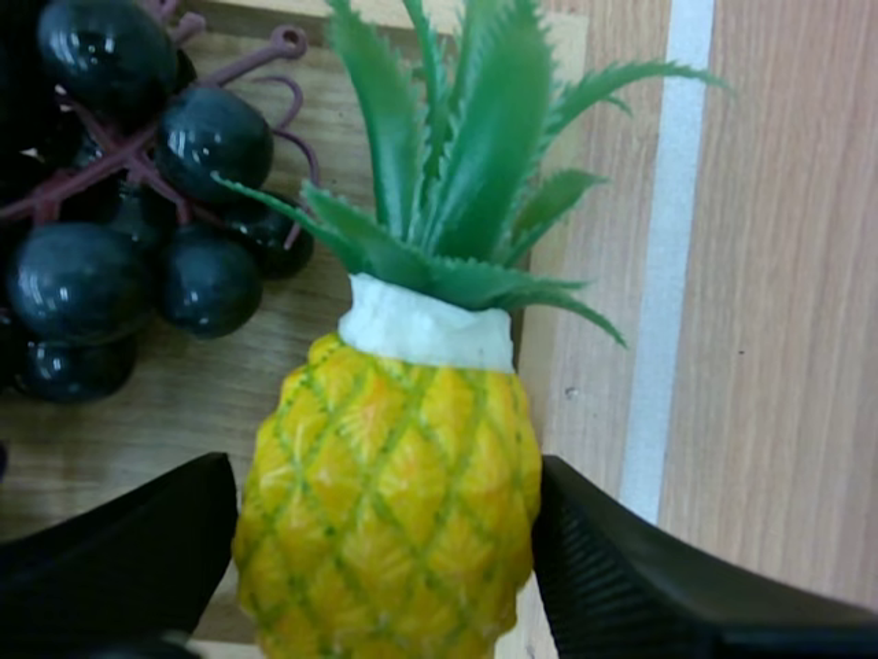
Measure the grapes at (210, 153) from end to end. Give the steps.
Real size ≈ 2.1 cm
Edge pixels: (183, 192), (246, 102)
Apparent size = √((246 − 183)² + (192 − 102)²) = 110 px
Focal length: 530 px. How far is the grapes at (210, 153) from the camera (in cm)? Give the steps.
Distance = focal length × real size / apparent size = 530 × 2.1 / 110 = 10.1 cm
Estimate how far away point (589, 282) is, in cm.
14.5
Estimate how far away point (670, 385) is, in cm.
14.8
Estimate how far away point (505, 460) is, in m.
0.087
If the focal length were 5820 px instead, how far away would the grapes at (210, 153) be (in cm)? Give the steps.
Distance = focal length × real size / apparent size = 5820 × 2.1 / 110 = 111.1 cm
